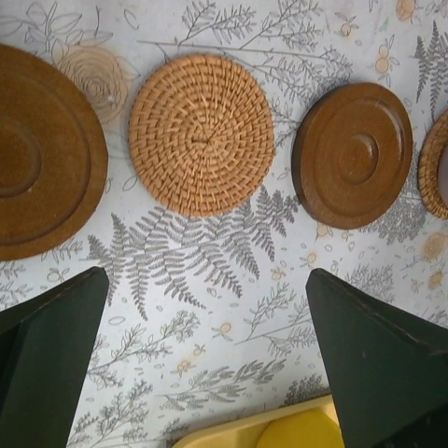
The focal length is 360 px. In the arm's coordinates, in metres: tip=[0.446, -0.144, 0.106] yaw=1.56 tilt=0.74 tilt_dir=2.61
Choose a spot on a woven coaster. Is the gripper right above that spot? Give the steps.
Woven coaster: at (201, 137)
Going straight down, the gripper lands at: (147, 225)
Error right in the image ≈ 0.034 m
Error up in the image ≈ 0.054 m
Image right, in the arm's axes = (cos(yaw), sin(yaw)) = (cos(1.56), sin(1.56)) = (0.011, 1.000)
Image up, in the arm's axes = (-sin(yaw), cos(yaw)) = (-1.000, 0.011)
Move = error right × image right + error up × image up = 0.034 × (0.011, 1.000) + 0.054 × (-1.000, 0.011) = (-0.054, 0.035) m
Target = tip + move = (0.446, -0.144) + (-0.054, 0.035) = (0.392, -0.109) m
Length of the move = √((-0.054)² + 0.035²) = 0.064 m
Lined up (within 0.02 m)? 0.064 ≥ 0.02, so no
